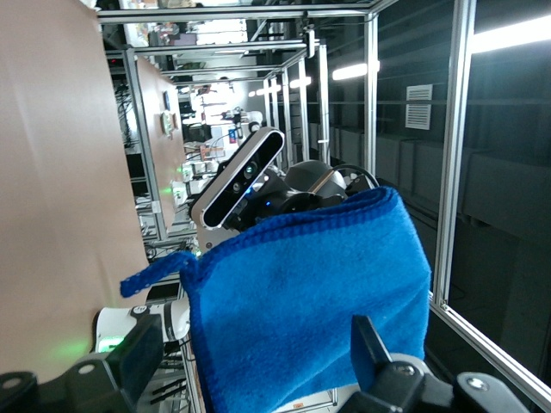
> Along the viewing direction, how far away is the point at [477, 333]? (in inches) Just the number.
42.4
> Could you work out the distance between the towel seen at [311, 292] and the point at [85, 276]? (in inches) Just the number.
36.5
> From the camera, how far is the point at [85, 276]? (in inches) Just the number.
36.0
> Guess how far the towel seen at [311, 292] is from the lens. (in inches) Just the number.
7.1
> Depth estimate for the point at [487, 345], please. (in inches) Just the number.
40.2
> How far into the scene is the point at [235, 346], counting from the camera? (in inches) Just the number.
6.6
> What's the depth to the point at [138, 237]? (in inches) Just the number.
60.3
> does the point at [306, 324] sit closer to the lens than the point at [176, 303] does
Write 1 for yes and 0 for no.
1
